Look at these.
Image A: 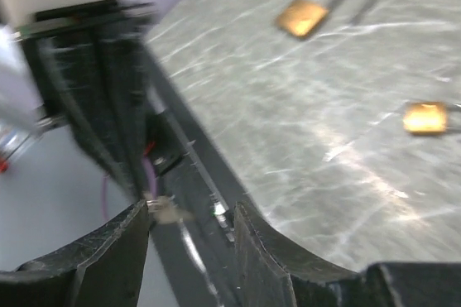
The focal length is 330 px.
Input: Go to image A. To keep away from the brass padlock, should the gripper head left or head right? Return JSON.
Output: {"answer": "left"}
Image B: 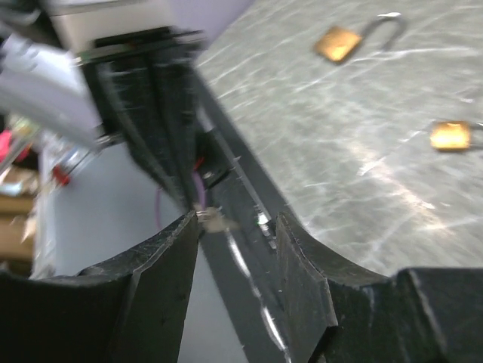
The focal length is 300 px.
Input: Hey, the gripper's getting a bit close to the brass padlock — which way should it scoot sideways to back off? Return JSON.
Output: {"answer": "left"}
